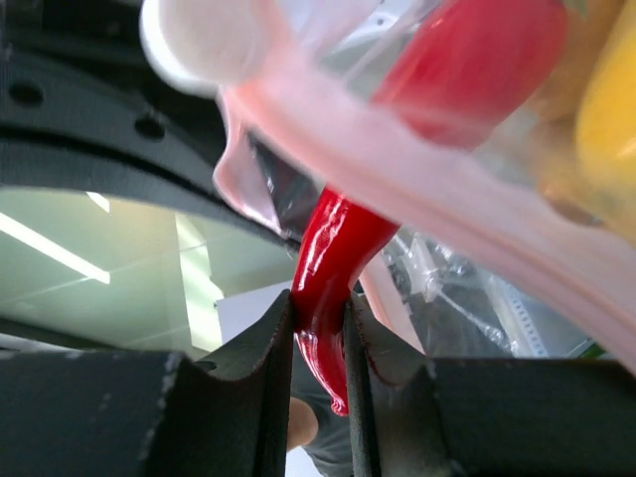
Along the viewing direction, how far away is the chili at 334,248?
12.8 centimetres
